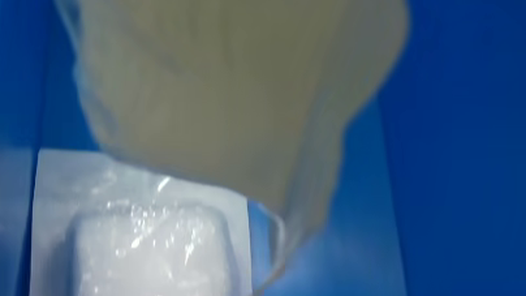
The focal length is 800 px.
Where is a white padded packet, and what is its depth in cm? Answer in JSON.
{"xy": [150, 287], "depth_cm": 25.0}
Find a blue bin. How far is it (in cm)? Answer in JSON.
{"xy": [462, 138], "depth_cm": 25.7}
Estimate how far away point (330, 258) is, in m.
0.29
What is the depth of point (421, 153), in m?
0.29
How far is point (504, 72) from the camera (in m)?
0.23
